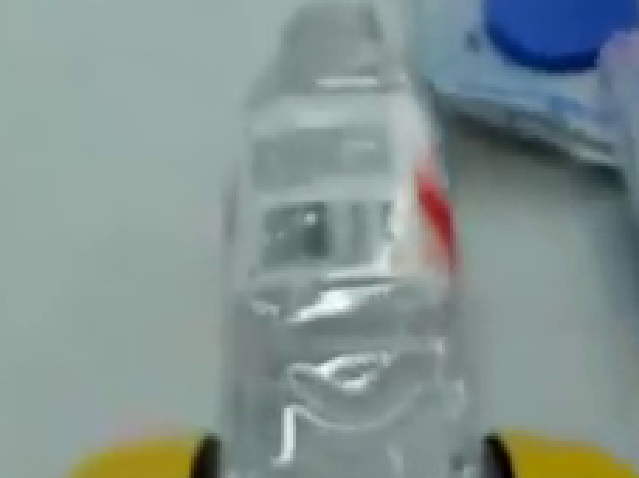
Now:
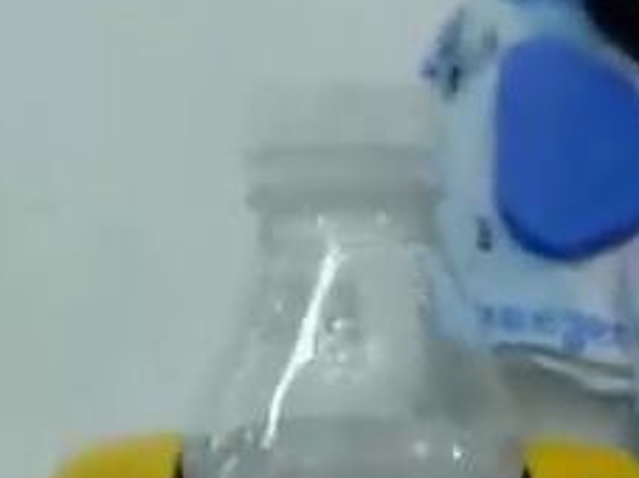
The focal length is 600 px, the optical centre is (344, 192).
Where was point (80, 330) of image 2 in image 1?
[91, 115]
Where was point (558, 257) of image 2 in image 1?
[542, 67]
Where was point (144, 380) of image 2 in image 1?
[147, 152]
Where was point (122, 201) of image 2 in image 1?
[143, 18]
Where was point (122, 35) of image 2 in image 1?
out of view
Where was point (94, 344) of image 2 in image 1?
[103, 125]
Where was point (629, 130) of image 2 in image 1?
out of view
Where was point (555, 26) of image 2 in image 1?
out of view
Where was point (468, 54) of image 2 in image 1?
out of view
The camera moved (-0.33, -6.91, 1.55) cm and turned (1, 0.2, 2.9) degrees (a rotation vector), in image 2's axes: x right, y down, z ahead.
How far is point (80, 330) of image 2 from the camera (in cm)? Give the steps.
In image 1: (91, 115)
Lens distortion: too large to triangulate
Estimated depth ≈ 19.3 cm
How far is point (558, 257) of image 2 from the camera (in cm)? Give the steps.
In image 1: (542, 67)
Lens distortion: too large to triangulate
Estimated depth ≈ 19.8 cm
